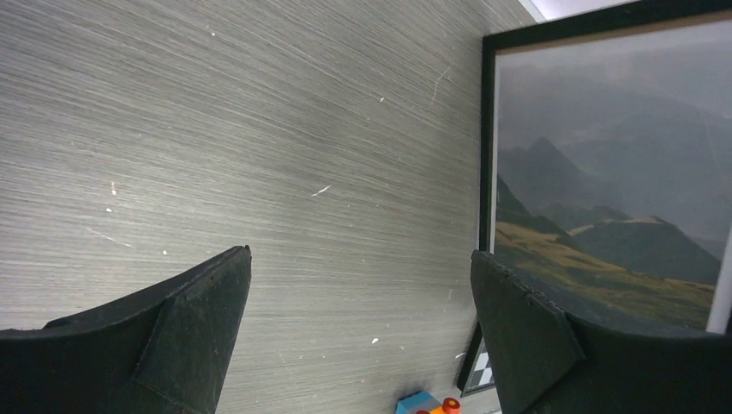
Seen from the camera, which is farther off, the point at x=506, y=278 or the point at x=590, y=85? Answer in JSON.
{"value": "point at x=590, y=85"}
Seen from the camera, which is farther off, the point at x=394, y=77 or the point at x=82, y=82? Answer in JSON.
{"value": "point at x=394, y=77"}
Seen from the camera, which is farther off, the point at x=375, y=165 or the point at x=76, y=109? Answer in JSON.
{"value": "point at x=375, y=165"}
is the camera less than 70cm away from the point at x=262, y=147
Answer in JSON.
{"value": true}
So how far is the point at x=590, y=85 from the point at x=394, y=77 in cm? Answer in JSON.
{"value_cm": 21.9}
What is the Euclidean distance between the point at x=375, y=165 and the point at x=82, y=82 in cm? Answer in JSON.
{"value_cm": 27.6}
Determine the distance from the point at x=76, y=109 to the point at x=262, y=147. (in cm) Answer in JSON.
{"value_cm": 14.0}
